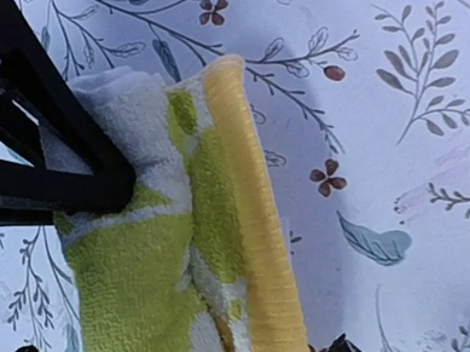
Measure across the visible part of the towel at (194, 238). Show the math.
Actual size: about 7.0 cm
Opposite edges: (70, 267), (278, 220)
Size in the image = sqrt((278 - 70)^2 + (267 - 220)^2) = 213 px
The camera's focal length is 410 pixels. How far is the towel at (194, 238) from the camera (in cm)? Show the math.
Depth = focal length * actual size / size in the image = 410 * 7.0 / 213 = 13.5 cm
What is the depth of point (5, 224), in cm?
13.6
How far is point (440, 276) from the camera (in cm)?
11.7
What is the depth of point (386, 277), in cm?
12.6
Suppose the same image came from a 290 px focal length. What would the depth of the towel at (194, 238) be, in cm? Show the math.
Depth = focal length * actual size / size in the image = 290 * 7.0 / 213 = 9.5 cm
